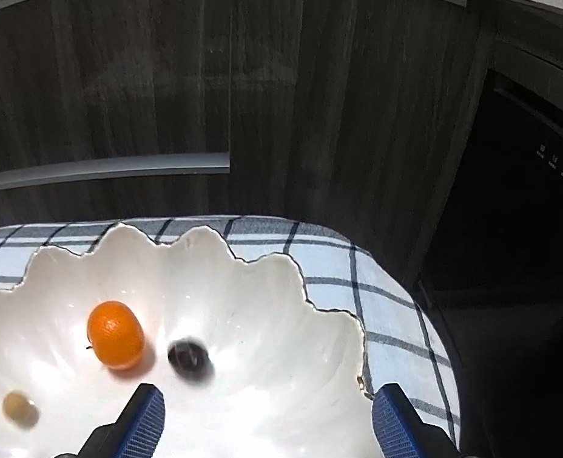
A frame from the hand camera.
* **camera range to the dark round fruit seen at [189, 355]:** 9.2 inches
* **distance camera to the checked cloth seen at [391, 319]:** 11.4 inches
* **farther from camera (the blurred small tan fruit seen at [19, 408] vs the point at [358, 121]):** the point at [358, 121]
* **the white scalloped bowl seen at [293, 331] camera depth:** 8.7 inches
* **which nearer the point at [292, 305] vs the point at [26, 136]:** the point at [292, 305]
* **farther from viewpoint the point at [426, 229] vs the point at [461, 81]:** the point at [426, 229]
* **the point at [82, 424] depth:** 7.6 inches
